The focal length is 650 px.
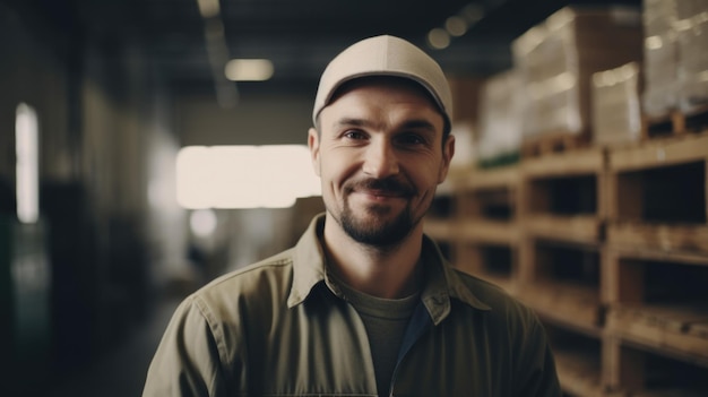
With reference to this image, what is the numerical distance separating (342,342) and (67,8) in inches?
337

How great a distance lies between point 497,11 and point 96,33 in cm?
765

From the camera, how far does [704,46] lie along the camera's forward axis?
296 cm

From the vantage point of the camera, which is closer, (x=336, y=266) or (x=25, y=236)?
(x=336, y=266)

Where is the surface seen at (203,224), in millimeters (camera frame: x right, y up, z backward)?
(-4580, -789, -19812)

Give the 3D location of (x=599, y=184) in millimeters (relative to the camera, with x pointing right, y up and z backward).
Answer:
(1390, 77, -3691)

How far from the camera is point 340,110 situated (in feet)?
6.73

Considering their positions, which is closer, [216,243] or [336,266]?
[336,266]

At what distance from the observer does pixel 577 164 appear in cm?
395

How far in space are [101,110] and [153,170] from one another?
454cm

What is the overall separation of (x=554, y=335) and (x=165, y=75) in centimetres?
1661

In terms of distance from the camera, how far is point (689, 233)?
9.68 feet

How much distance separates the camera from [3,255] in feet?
19.3

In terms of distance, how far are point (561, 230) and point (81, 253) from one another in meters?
6.91

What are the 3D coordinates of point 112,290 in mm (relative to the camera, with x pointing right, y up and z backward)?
(-3991, -1514, -10797)

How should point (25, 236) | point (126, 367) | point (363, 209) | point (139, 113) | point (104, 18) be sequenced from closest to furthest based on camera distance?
point (363, 209), point (25, 236), point (126, 367), point (104, 18), point (139, 113)

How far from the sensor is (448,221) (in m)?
6.56

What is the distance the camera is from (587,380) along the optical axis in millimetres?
3842

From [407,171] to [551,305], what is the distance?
104 inches

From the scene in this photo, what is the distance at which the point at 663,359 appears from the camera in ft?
12.4

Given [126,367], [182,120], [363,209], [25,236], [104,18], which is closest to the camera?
[363,209]

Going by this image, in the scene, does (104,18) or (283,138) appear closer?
(104,18)

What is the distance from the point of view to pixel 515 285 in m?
5.18
